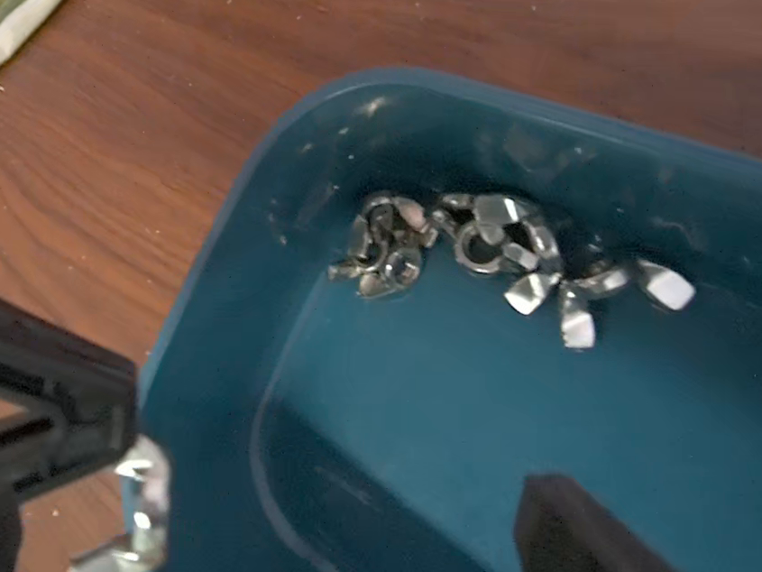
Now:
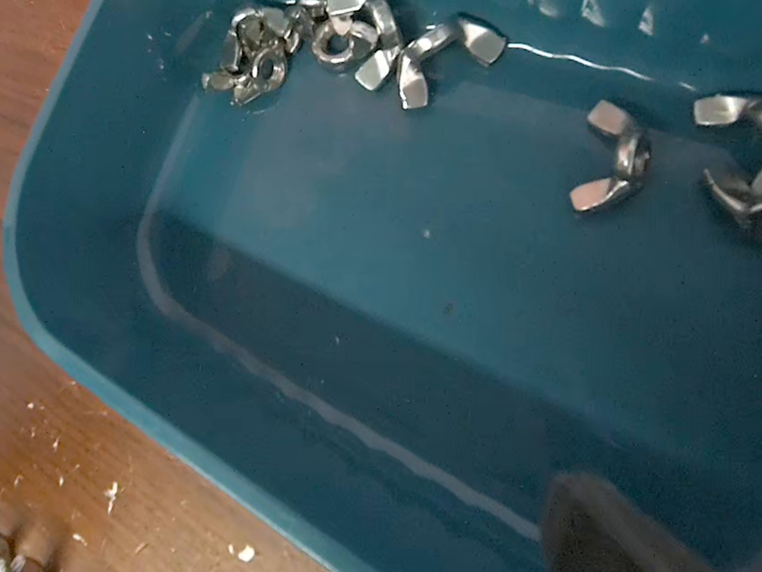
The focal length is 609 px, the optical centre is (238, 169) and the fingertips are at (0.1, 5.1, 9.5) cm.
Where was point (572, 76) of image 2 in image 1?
out of view
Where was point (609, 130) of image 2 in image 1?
out of view
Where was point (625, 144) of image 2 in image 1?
out of view
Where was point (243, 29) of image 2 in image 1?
[374, 218]
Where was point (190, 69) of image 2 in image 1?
[313, 244]
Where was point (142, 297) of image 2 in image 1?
[254, 502]
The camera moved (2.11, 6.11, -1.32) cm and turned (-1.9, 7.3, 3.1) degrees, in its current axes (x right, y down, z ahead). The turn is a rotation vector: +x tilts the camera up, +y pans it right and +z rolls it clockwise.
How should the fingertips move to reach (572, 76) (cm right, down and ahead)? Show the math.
Match in image 1: out of view, so can't triangulate
Estimated depth ≈ 20.0 cm
Right of the camera ≈ 10.9 cm
Down from the camera ≈ -2.9 cm
From the fingertips = (right, down, depth) - fingertips = (10.9, -2.9, 20.0) - (0.1, 5.1, 9.5) = (10.8, -8.0, 10.5) cm
Between the fingers? no
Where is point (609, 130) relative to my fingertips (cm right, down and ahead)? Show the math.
Match in image 1: out of view, so can't triangulate
Estimated depth ≈ 18.6 cm
Right of the camera = (x - centre x) · depth / focal length = (609 - 238) · 18.6 / 609 = 11.3 cm
Down from the camera = (y - centre y) · depth / focal length = (130 - 169) · 18.6 / 609 = -1.2 cm
From the fingertips = (right, down, depth) - fingertips = (11.3, -1.2, 18.6) - (0.1, 5.1, 9.5) = (11.2, -6.3, 9.1) cm
Between the fingers? no
